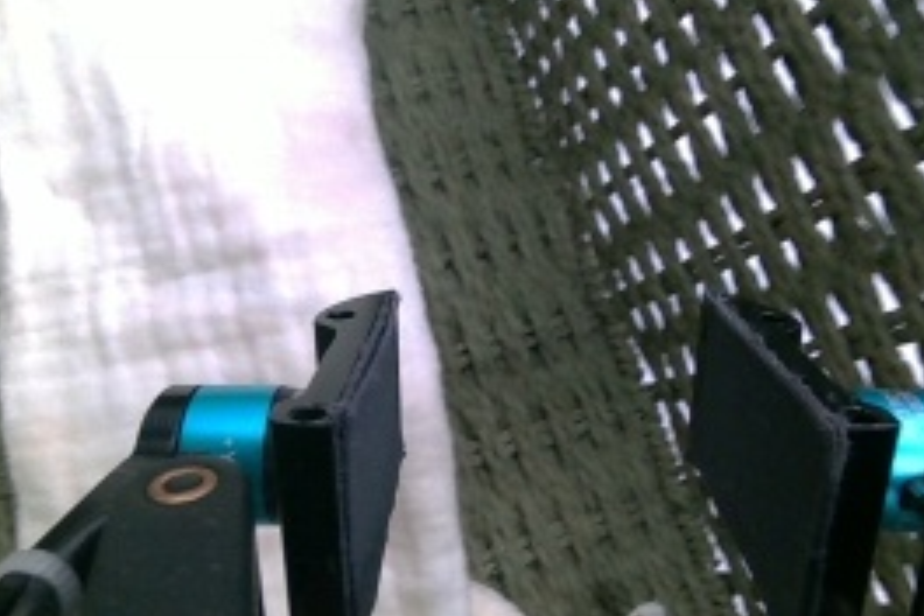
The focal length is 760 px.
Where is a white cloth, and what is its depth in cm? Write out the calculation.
Pixel: (201, 222)
Endpoints: (0, 381), (413, 273)
Size in the image = √((413 - 0)² + (381 - 273)²) = 427 px
Real size ≈ 8.4 cm
Distance = focal length × real size / size in the image = 760 × 8.4 / 427 = 15.0 cm
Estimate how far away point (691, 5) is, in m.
0.151
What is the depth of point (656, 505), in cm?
19.3
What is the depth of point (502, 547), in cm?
17.7
